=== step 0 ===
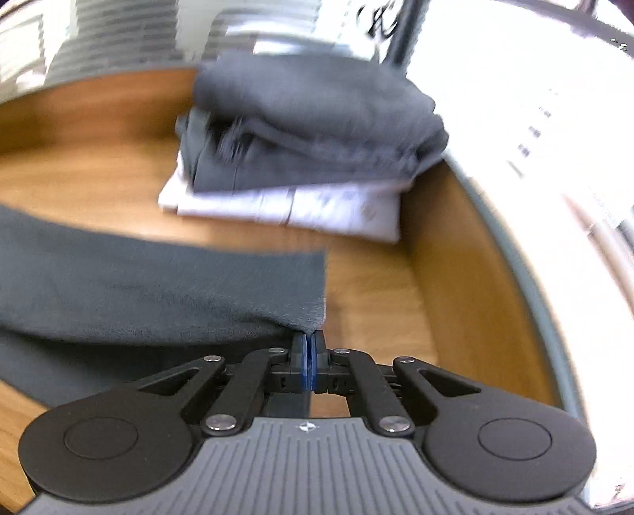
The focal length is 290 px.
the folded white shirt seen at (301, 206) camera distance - 0.331 m
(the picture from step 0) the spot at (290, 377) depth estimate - 0.089 m
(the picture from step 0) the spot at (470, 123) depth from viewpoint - 0.252 m
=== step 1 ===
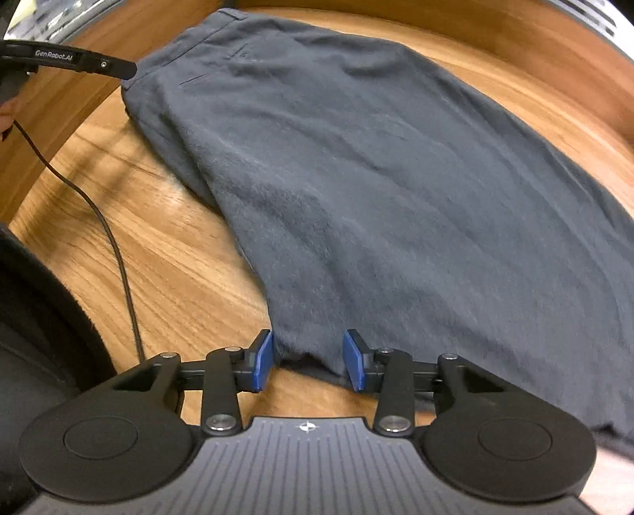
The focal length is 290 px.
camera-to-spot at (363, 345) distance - 0.113 m
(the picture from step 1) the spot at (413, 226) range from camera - 0.176 m
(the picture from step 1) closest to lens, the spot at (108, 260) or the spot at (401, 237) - the spot at (401, 237)
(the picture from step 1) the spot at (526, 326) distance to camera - 0.150 m
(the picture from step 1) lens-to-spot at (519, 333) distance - 0.149 m
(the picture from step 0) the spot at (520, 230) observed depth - 0.192 m
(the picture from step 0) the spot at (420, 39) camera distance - 0.323 m
